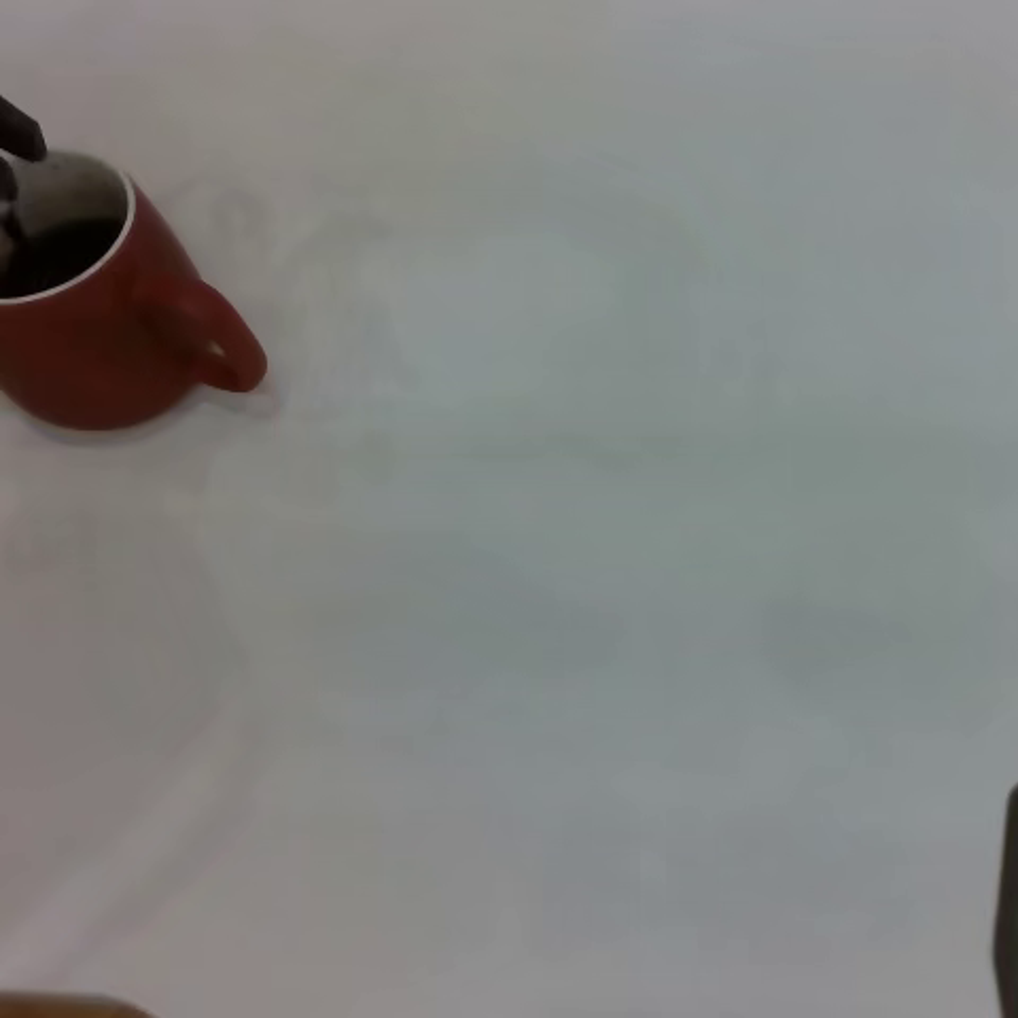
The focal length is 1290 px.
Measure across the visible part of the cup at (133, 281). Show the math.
Physical size: about 10.6 cm
Edge pixels: (133, 181), (133, 425)
Size in the image = 425 - 181 = 244 px
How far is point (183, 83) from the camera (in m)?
0.649
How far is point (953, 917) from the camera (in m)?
0.461
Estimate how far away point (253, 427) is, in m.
0.554
